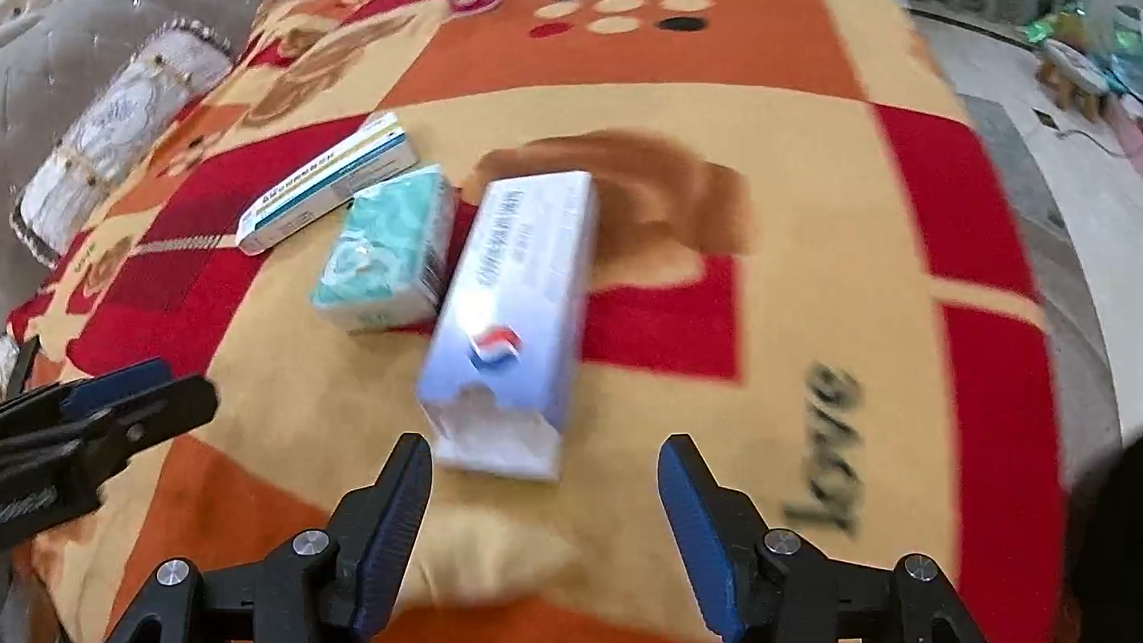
**Question:** Distance between the crumpled yellowish wad at pixel (500, 553) and the teal tissue pack at pixel (389, 252) please
Answer in centimeters.
**Answer:** 12.4 centimeters

**Question:** Tell me how wide the pale blue carton is. Answer in centimeters.
**Answer:** 5.1 centimeters

**Question:** I'd like the distance from the camera to the pale blue carton. Answer in centimeters.
**Answer:** 17.3 centimeters

**Question:** Can you tell how far the teal tissue pack is from the camera in centimeters?
**Answer:** 19.5 centimeters

